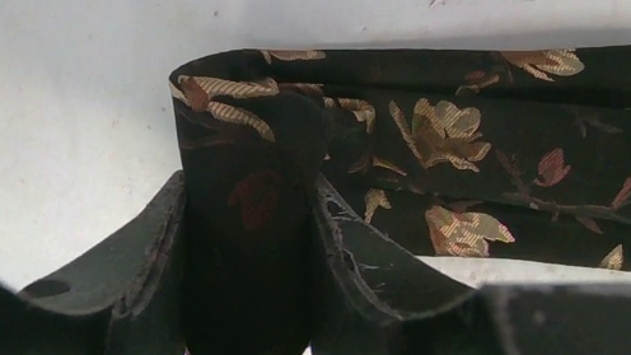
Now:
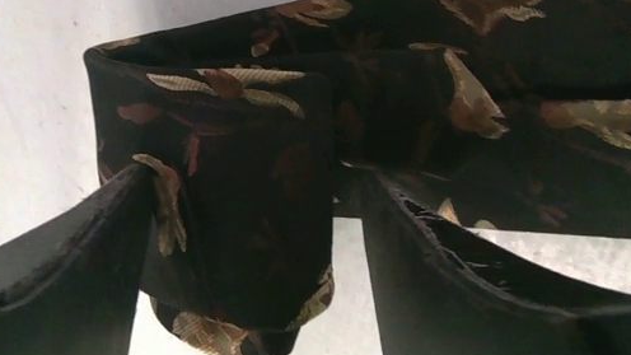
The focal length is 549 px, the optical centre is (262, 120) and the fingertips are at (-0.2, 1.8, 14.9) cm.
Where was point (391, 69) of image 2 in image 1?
[612, 125]
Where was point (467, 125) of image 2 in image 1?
out of view
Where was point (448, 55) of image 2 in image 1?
out of view
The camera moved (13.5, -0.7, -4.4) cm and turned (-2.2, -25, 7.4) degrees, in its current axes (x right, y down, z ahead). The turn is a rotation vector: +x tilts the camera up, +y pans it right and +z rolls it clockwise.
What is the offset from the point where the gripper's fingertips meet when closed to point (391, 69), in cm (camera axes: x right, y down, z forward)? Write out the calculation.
Same point in image 1: (612, 125)
Lens distortion: small
Corrected for the turn = (612, 125) rotated by (2.2, 25, -7.4) degrees = (1119, 8)
Disparity in x = 1119 - 391 = 728 px
Pixels from centre = 1119 - 262 = 857 px
Depth = (focal length × move right - pixels from centre × move ahead) / disparity = (549 × 13.5 - 857 × (-4.4)) / 728 = (7411.5 - (-3770.8)) / 728 = 11182.3 / 728 = 15.4 cm
Right of the camera = (x - centre x) × depth / focal length = (391 - 262) × 15.4 / 549 = 3.6 cm
Down from the camera = (y - centre y) × depth / focal length = (69 - 120) × 15.4 / 549 = -1.4 cm
Offset = (right, down, depth) - fingertips = (3.6, -1.4, 15.4) - (-0.2, 1.8, 14.9) = (3.8, -3.2, 0.5) cm
Would the fingertips close on that exact spot? no
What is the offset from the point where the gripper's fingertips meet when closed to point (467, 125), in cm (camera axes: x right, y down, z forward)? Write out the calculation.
Same point in image 1: out of view, so can't triangulate
Depth by eye ≈ 13.8 cm
Right of the camera = (x - centre x) × depth / focal length = (467 - 262) × 13.8 / 549 = 5.2 cm
Down from the camera = (y - centre y) × depth / focal length = (125 - 120) × 13.8 / 549 = 0.1 cm
Offset = (right, down, depth) - fingertips = (5.2, 0.1, 13.8) - (-0.2, 1.8, 14.9) = (5.4, -1.7, -1.1) cm
Would the fingertips close on that exact spot? no
